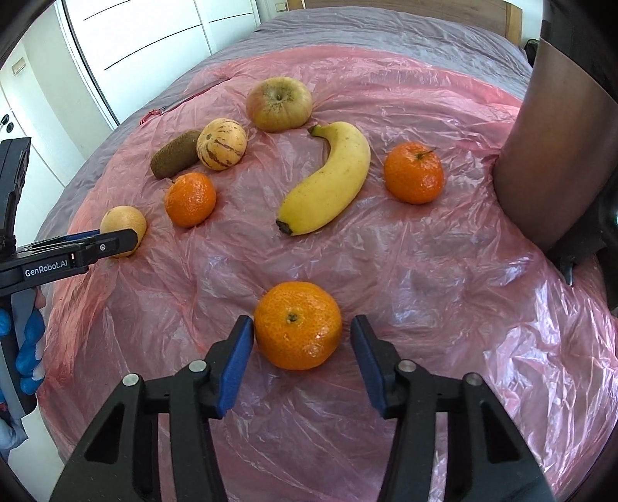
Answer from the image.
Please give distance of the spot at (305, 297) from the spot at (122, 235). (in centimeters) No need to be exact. 16
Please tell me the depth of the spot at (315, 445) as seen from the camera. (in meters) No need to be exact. 0.08
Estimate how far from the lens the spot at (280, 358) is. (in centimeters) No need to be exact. 10
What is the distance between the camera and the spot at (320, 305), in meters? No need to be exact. 0.11
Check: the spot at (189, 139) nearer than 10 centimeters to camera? no
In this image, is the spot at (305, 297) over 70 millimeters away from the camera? yes
